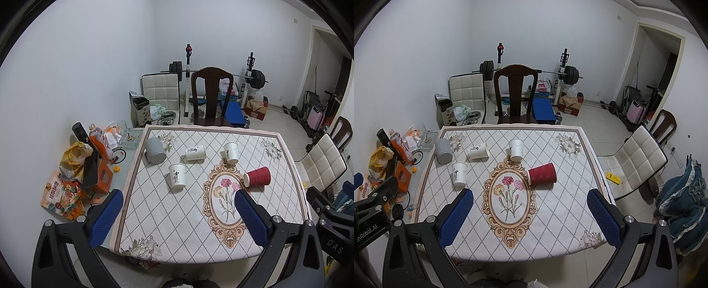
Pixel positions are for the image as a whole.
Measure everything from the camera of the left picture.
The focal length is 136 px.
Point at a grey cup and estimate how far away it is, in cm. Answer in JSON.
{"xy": [155, 150], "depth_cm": 60.4}
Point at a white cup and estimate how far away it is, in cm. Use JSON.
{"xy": [196, 153], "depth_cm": 60.6}
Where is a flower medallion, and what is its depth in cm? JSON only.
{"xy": [227, 196], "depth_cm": 51.5}
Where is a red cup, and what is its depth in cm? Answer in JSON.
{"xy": [257, 176], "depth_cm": 49.0}
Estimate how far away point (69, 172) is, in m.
0.449
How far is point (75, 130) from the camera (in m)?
0.464
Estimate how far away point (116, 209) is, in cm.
10.1
